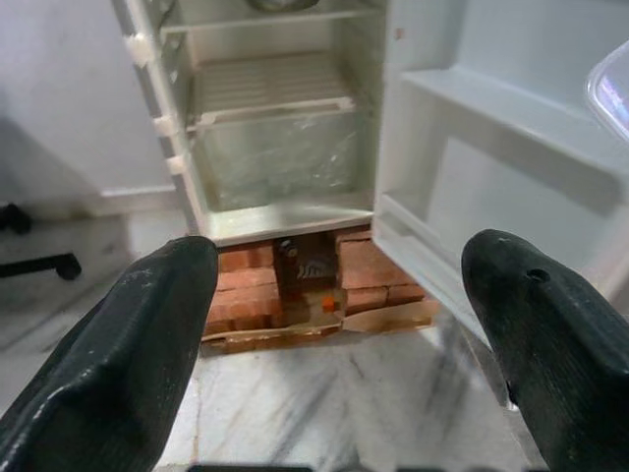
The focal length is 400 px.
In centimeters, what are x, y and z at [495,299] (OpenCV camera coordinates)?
(3.9, 1.4, 8.6)

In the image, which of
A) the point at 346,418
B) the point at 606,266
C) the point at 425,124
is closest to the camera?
the point at 606,266

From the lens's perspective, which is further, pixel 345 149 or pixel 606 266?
pixel 345 149

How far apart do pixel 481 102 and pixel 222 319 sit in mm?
681

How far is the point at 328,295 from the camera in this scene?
1.012 meters

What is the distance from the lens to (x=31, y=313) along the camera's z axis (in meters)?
1.008

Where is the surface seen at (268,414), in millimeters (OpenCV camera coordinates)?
(-99, 373, 827)

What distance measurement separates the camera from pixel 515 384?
0.261ft

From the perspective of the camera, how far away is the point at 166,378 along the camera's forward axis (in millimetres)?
71

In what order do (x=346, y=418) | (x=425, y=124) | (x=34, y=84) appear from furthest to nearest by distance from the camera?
(x=34, y=84), (x=346, y=418), (x=425, y=124)

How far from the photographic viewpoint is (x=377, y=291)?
89.4 centimetres

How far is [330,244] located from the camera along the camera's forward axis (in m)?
1.073

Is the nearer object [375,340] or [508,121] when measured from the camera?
[508,121]

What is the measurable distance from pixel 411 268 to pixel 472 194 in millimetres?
178

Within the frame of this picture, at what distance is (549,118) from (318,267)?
0.723 m

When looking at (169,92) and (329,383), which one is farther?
(329,383)

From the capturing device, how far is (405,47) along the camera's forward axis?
0.531 metres

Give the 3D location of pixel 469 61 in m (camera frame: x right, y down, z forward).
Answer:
(0.208, -0.236, 0.539)

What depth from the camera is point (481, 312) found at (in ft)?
0.308

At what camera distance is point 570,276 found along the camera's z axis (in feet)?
0.234

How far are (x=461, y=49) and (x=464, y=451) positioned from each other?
0.721 metres

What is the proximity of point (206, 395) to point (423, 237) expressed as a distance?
22.29 inches

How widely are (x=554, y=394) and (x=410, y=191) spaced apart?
0.664 metres
